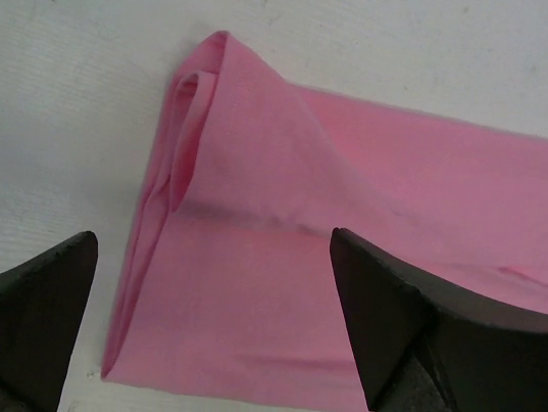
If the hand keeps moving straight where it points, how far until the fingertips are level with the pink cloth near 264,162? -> roughly 6.4 cm
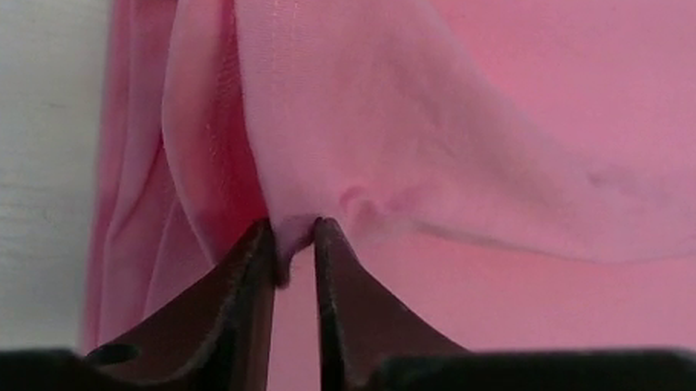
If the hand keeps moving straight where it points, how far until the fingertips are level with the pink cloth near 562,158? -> roughly 5.0 cm
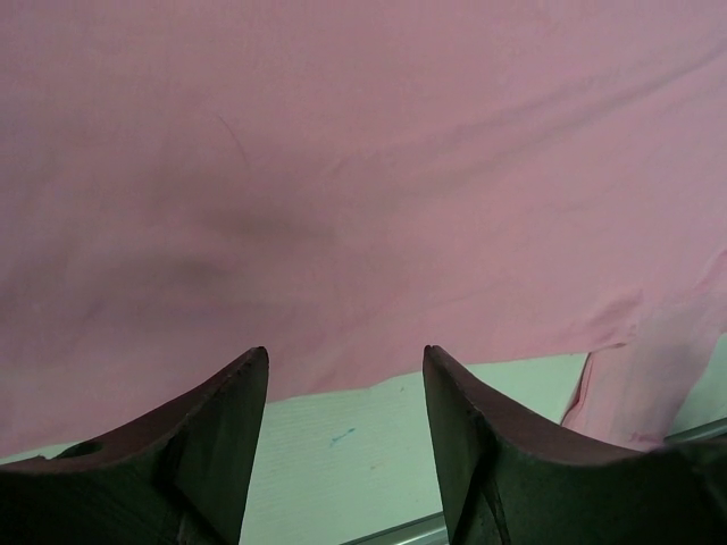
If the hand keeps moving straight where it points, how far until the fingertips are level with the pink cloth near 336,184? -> roughly 8.3 cm
